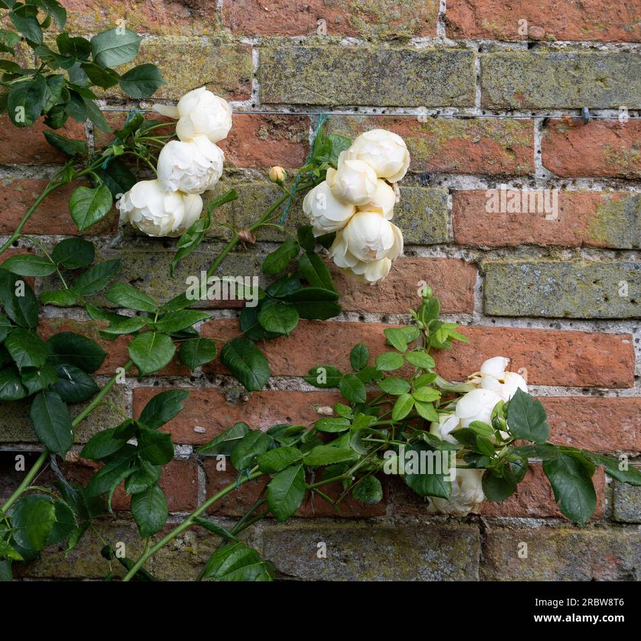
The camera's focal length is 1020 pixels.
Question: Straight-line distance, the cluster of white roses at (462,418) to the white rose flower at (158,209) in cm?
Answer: It's about 36.7 cm.

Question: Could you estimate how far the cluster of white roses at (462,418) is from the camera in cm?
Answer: 100.7 cm from the camera.

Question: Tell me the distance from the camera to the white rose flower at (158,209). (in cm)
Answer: 102.1 cm or so.

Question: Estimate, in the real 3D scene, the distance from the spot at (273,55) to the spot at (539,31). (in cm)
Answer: The distance is about 28.8 cm.

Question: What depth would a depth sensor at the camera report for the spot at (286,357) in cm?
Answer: Estimated at 109.5 cm.

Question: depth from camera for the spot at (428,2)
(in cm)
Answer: I'd say 110.0 cm.

